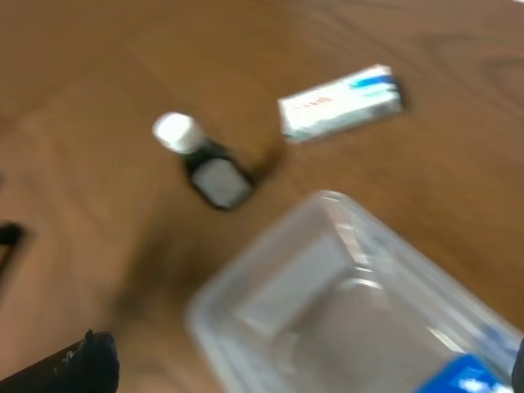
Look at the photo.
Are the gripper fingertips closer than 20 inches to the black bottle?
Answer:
Yes
